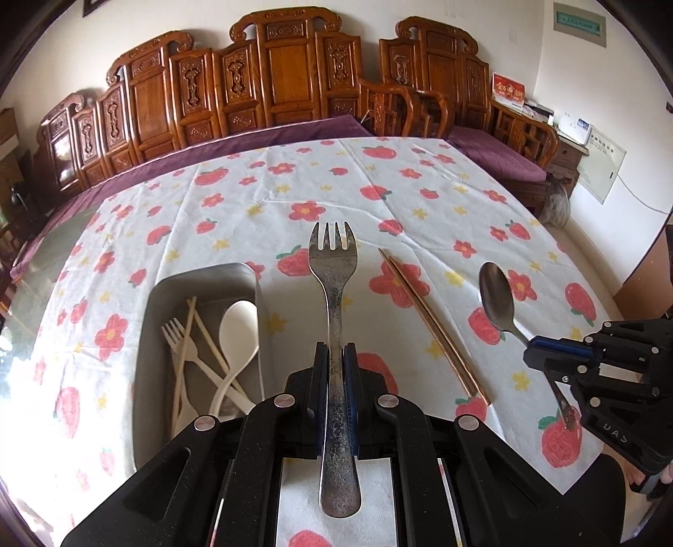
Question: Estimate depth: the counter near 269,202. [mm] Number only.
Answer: 400

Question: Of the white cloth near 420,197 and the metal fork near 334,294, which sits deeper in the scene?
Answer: white cloth

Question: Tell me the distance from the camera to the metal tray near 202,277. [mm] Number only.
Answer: 242

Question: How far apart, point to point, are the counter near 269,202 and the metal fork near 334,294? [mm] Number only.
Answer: 319

